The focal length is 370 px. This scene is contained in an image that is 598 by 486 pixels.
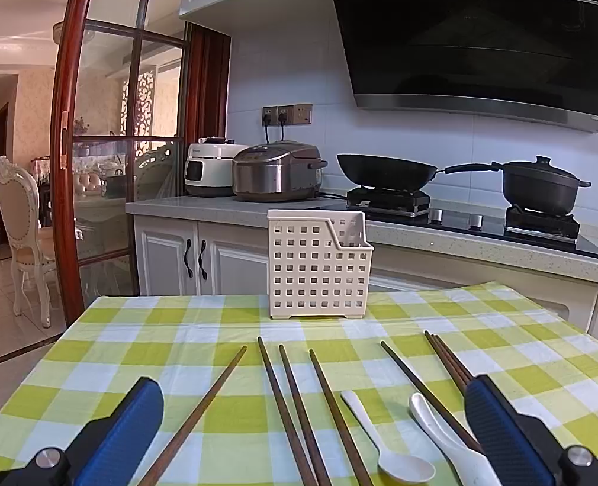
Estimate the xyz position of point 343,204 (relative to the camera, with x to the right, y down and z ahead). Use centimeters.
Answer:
(14.6, -12.9, 120.9)

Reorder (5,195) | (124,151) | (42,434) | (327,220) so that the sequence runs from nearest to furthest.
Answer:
(42,434) < (327,220) < (124,151) < (5,195)

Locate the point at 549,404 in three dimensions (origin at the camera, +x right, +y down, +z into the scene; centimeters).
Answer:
(26.9, 16.7, 29.5)

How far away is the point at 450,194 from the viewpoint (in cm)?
127.0

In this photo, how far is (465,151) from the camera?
121.2 centimetres

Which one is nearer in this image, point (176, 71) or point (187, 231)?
point (187, 231)

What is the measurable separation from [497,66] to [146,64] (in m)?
1.45

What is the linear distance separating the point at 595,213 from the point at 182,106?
1.85 metres

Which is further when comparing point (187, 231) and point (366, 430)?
point (187, 231)

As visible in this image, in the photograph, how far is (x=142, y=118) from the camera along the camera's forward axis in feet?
4.94

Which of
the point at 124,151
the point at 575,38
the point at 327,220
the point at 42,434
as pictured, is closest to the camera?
the point at 42,434

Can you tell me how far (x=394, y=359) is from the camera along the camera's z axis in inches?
15.98

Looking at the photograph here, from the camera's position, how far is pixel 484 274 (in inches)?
28.03

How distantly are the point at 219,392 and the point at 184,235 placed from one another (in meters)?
0.92

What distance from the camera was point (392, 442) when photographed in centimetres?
26.7

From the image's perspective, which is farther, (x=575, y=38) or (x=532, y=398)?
(x=575, y=38)

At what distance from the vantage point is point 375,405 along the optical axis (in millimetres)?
322

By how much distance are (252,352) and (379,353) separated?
6.11 inches

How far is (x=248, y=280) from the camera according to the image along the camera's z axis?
3.524 feet

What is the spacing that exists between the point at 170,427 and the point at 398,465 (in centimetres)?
19.5

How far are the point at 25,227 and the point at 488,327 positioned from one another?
96.71 inches

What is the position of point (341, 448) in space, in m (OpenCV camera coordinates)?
(0.034, 0.166, 0.262)

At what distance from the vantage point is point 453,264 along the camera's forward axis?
29.39 inches
